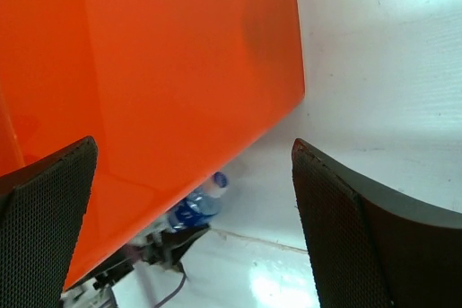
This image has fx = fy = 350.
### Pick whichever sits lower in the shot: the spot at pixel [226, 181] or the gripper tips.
the spot at pixel [226, 181]

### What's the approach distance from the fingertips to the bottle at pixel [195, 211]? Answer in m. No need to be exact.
0.12 m

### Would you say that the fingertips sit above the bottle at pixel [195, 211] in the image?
yes

